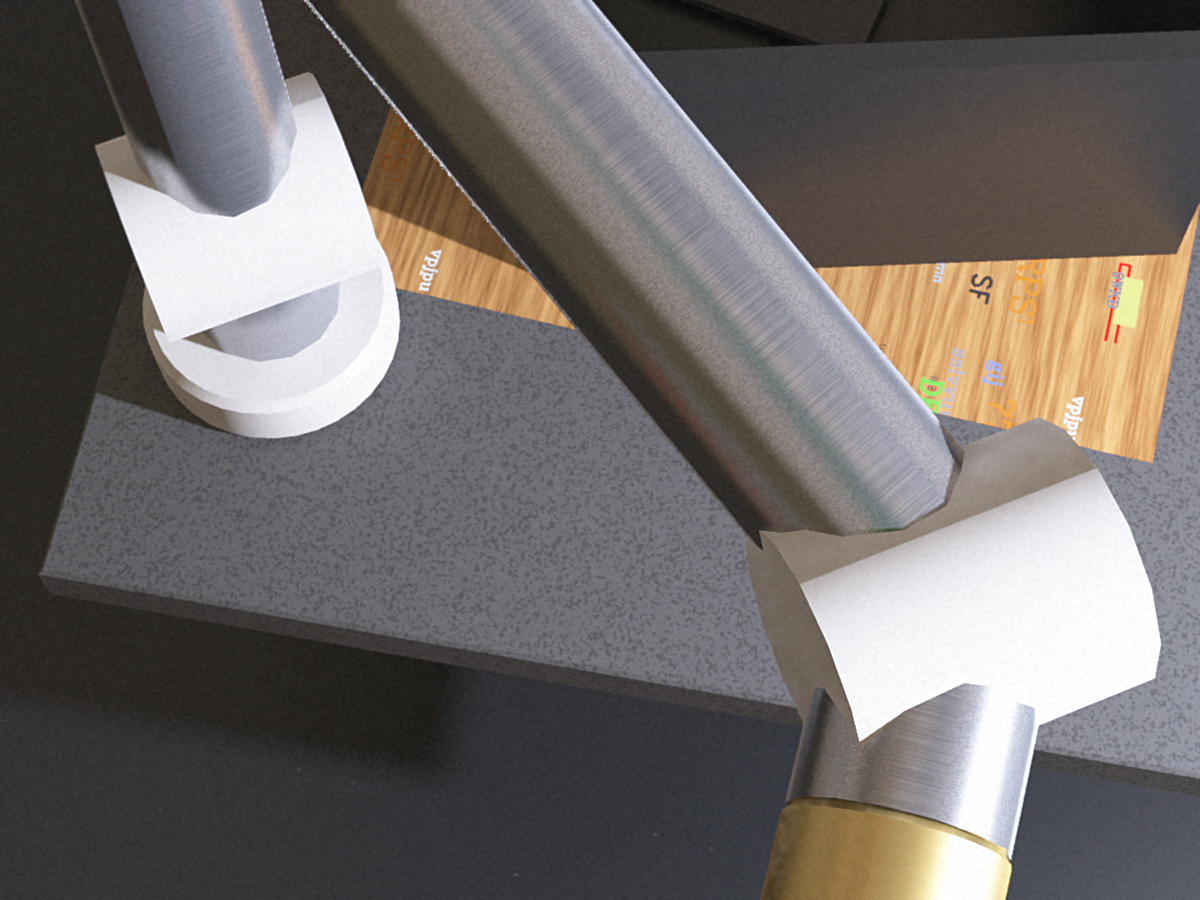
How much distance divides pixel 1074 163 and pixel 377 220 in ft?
1.079

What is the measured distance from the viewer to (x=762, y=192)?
1.035 metres

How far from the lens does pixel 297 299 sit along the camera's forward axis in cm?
101.0

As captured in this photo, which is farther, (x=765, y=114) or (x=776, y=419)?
(x=765, y=114)

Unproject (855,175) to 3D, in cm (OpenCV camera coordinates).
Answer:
(11.2, -12.1, 102.5)

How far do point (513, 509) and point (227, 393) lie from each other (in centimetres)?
13.8

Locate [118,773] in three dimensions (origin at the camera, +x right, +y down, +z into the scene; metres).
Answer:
(-0.337, 0.227, 1.634)

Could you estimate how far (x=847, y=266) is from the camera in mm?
1103

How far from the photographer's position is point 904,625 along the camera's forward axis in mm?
661

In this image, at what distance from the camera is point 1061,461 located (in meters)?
0.683

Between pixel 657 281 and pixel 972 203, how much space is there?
40.9 centimetres

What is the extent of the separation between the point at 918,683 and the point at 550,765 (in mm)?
991

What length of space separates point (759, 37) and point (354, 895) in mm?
720

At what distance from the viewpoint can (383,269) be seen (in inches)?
42.02

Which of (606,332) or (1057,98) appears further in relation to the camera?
(1057,98)

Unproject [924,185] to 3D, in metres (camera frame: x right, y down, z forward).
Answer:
(0.144, -0.117, 1.035)

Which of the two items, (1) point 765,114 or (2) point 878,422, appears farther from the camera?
(1) point 765,114

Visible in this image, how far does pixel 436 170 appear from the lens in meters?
1.127

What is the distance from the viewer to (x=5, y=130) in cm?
184.4

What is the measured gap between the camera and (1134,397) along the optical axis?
1.074 m

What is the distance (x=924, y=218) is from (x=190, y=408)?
34.7 cm
